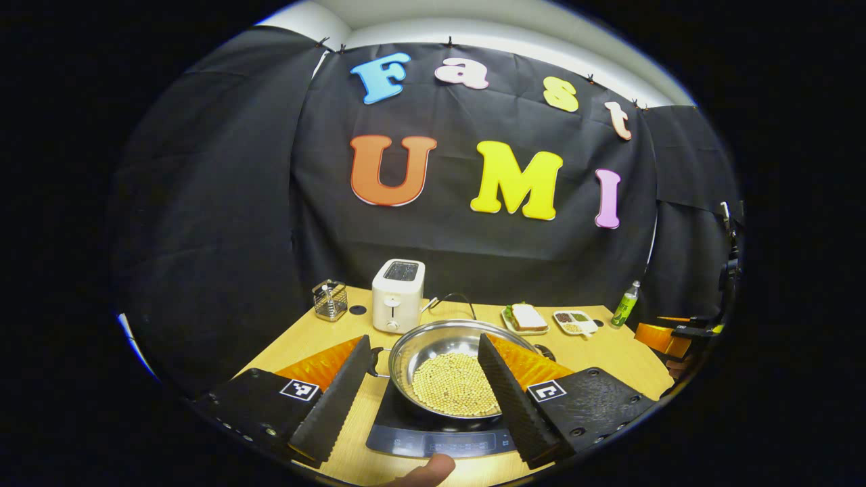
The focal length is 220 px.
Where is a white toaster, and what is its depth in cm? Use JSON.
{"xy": [398, 295], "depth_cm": 47.5}
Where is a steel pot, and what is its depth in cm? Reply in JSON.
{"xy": [449, 345], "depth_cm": 39.5}
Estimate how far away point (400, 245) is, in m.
0.75
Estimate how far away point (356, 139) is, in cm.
66.5
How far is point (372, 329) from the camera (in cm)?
50.8
